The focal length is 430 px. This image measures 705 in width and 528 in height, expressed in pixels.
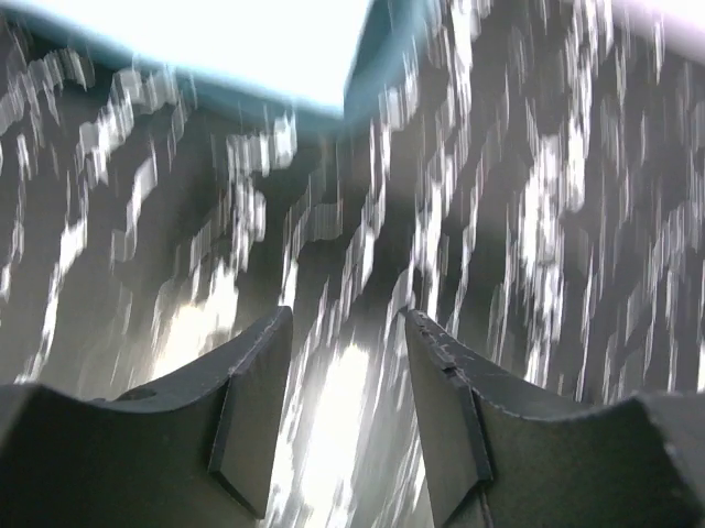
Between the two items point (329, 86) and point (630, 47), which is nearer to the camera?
point (329, 86)

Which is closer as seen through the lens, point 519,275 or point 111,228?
point 111,228

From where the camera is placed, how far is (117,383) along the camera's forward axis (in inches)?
13.20

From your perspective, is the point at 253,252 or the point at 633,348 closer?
the point at 253,252

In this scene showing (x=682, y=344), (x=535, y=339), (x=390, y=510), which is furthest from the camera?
(x=682, y=344)

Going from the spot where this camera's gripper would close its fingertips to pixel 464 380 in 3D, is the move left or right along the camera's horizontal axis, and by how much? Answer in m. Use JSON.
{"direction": "right", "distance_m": 0.024}

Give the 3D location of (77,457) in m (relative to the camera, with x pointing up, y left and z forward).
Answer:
(-0.018, 0.026, 0.041)

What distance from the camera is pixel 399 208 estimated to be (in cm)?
38.8

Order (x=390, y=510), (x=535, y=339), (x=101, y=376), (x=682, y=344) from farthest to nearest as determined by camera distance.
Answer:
(x=682, y=344) > (x=535, y=339) > (x=390, y=510) > (x=101, y=376)

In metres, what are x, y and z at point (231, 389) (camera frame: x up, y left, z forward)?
(-0.023, 0.023, 0.082)

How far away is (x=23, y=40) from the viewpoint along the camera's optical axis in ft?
1.123

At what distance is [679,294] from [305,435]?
399 mm

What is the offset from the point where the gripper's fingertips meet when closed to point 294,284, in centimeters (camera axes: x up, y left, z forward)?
(0.5, 4.9, 21.7)

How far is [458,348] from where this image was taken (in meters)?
0.106

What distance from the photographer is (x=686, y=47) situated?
462 mm

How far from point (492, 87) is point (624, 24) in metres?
0.175

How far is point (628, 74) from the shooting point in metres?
0.446

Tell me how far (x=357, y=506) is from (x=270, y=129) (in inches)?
13.08

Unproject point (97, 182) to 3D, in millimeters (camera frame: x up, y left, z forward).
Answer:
(70, 208, 344)

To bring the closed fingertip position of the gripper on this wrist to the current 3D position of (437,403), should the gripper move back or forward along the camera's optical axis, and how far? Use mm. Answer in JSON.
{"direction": "back", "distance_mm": 51}

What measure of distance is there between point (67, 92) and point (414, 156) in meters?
0.296

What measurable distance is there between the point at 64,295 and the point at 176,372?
310 millimetres

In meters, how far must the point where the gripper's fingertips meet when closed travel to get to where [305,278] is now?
0.223

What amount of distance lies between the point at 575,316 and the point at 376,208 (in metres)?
0.220

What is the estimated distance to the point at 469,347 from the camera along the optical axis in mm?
391

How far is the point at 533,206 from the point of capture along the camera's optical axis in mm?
413

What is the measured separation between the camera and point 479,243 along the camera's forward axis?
1.313 ft
